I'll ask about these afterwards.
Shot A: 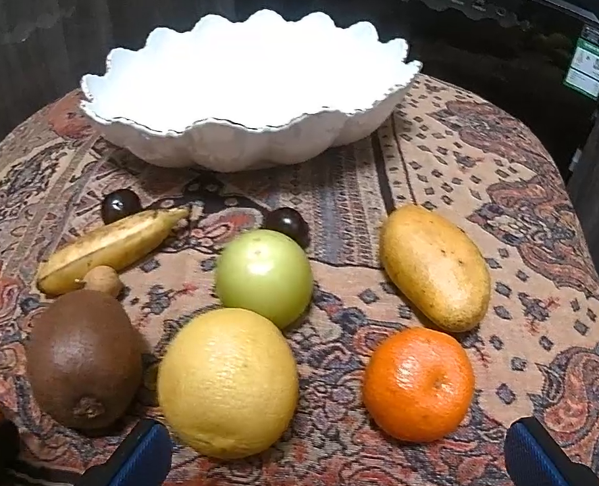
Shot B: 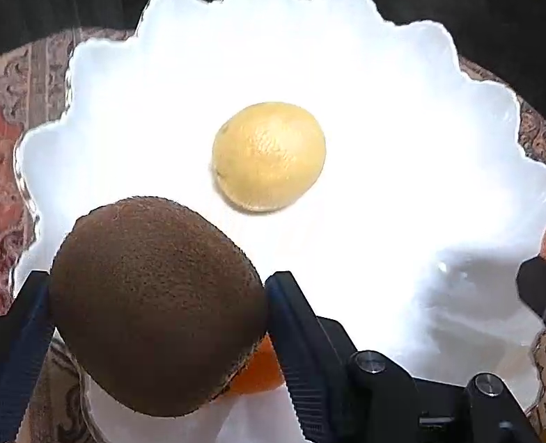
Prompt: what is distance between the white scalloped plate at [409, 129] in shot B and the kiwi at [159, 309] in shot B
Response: 0.23 m

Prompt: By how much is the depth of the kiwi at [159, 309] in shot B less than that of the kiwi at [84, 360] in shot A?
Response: 0.05 m

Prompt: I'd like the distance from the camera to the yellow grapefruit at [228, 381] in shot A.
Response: 0.13 m

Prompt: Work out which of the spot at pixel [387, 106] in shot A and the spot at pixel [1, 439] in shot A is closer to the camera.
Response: The spot at pixel [1, 439] in shot A

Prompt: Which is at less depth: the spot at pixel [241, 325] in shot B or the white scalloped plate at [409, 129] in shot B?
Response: The spot at pixel [241, 325] in shot B

